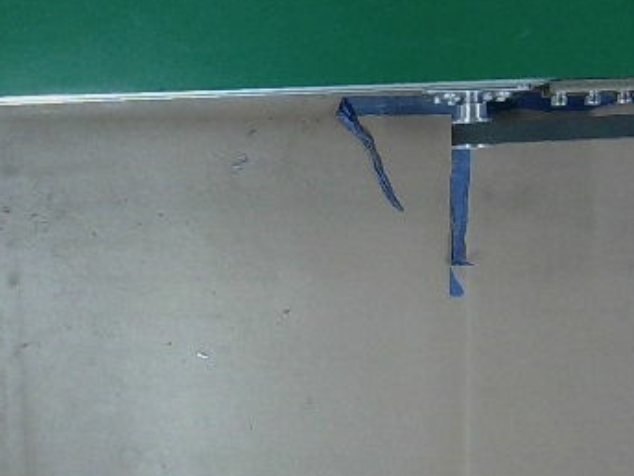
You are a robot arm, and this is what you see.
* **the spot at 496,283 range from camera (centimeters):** 45.6
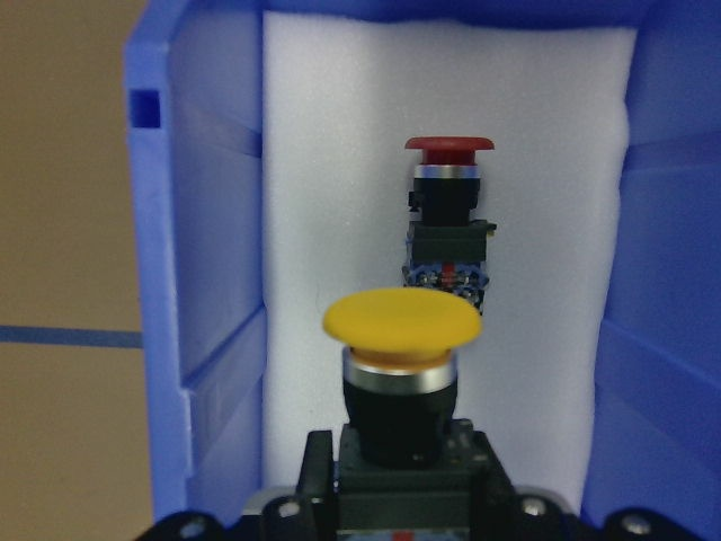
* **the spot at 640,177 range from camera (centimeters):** 23.3
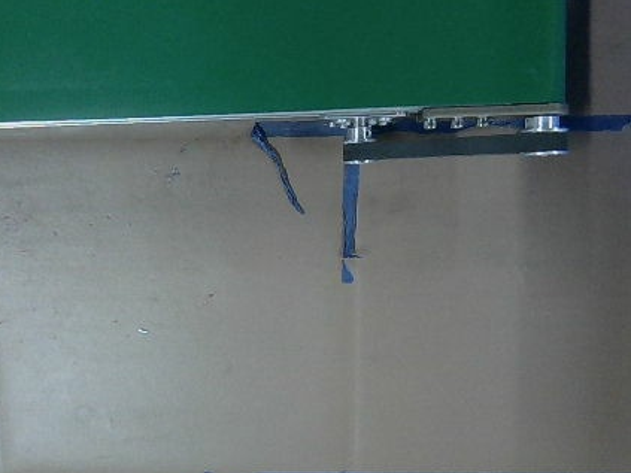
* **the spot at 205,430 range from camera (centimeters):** 47.0
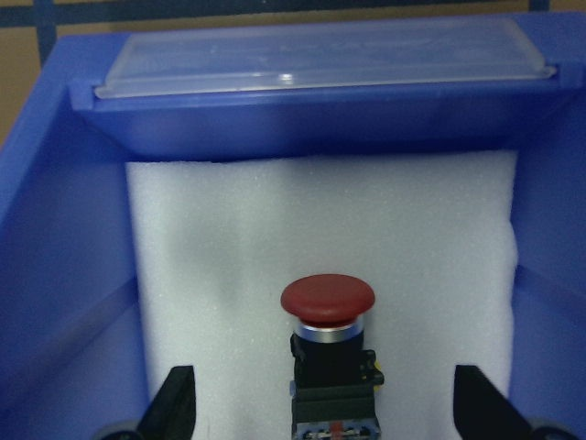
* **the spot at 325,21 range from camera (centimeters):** 20.4
